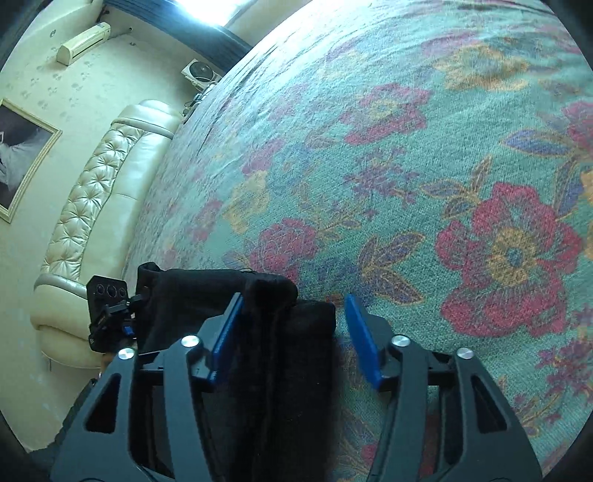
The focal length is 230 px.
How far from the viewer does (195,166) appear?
489mm

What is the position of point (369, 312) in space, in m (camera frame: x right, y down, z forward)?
(0.037, 0.037, 0.107)

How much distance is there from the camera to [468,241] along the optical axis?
8.3 cm

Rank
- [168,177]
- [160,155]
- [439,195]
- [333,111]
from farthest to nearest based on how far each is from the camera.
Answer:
[160,155]
[168,177]
[333,111]
[439,195]

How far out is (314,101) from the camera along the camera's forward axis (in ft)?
0.722

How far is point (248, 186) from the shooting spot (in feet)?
0.800

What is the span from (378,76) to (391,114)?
0.218ft

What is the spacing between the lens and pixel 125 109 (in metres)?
1.236

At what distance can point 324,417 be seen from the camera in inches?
3.68

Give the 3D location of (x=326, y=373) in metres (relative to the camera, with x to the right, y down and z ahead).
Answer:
(0.015, 0.069, 0.102)

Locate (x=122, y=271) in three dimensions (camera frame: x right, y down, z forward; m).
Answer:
(-0.933, 0.168, 0.950)

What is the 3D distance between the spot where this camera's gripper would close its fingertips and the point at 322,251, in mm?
35

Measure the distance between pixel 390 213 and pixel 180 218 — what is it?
0.399 meters

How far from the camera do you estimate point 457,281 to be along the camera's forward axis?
0.082m

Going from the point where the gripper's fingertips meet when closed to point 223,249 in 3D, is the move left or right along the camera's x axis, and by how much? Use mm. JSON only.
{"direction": "left", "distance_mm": 80}

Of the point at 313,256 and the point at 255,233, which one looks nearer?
the point at 313,256

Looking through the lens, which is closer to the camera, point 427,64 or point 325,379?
point 325,379

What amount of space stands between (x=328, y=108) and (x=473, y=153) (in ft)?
0.496

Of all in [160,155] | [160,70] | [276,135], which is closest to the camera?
[276,135]

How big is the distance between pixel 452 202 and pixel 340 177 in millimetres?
81

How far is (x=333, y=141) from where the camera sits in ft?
0.566

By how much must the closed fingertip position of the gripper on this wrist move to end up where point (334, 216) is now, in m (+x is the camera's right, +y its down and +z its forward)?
(0.023, -0.052, 0.016)

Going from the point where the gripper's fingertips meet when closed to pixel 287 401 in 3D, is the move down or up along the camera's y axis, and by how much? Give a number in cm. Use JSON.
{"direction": "down", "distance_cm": 4.4}

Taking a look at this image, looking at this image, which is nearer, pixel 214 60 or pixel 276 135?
pixel 276 135

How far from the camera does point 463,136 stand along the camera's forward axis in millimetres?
96

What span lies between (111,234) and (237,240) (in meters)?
1.237

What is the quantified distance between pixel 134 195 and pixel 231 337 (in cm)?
144.2
